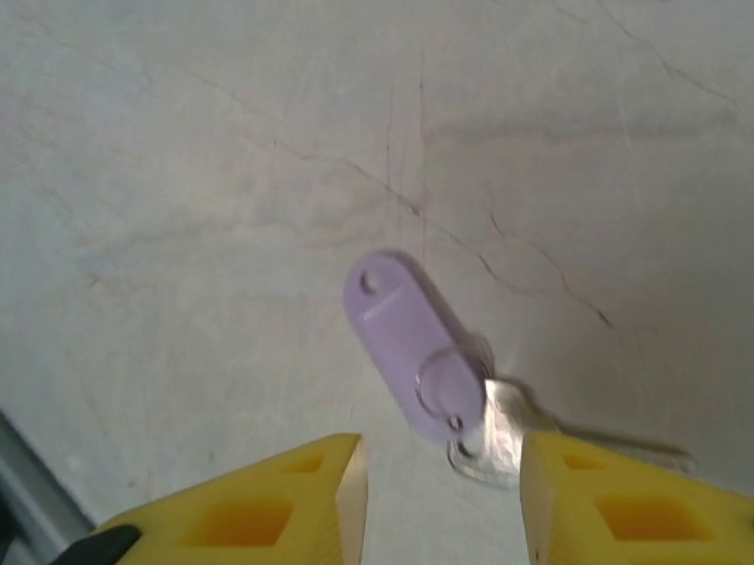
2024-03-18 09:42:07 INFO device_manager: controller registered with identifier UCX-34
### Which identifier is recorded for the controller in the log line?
UCX-34

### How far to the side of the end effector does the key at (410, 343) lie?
left by 0.7 centimeters

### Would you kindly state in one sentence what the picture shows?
The picture shows a key attached to a purple tag on a light veined surface, with a pair of yellow gripper fingers in the foreground.

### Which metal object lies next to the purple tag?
A silver key

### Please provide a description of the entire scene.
A silver key with a purple plastic tag lies on a pale, marble-like surface marked with thin, dark veins. Two yellow gripper fingers extend into view from the bottom of the picture. A grey, bar-like object is partly visible at the lower left edge.

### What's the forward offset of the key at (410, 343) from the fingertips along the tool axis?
4.7 centimeters

